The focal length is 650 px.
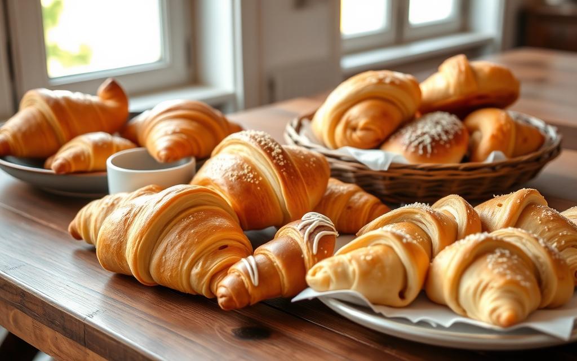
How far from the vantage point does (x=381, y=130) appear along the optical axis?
102 centimetres

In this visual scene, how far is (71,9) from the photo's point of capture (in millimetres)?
2148

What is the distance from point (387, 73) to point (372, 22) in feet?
8.12

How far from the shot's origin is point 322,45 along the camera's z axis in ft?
9.60

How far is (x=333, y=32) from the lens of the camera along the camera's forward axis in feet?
9.70

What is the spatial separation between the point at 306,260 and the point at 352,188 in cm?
24

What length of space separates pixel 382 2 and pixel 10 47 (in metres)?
2.09

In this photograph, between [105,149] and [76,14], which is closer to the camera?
[105,149]

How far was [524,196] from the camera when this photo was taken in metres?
0.70

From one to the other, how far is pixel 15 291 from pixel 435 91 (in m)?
0.75

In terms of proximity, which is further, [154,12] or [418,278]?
[154,12]

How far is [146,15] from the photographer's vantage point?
238cm

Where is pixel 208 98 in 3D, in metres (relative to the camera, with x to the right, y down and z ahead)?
(-0.30, -0.31, 2.42)

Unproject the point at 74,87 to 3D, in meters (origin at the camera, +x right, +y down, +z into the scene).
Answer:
(-0.71, -0.31, 2.14)

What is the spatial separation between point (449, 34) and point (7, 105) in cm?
277

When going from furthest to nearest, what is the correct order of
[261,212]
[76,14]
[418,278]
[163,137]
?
[76,14], [163,137], [261,212], [418,278]

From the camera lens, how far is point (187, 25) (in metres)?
2.48

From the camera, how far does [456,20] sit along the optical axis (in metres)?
3.97

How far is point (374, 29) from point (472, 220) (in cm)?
295

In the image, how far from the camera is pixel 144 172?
0.89m

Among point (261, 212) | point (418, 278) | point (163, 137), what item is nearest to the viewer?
point (418, 278)

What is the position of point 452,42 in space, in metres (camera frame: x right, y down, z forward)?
(0.95, -0.80, 3.73)

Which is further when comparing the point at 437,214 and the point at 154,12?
the point at 154,12
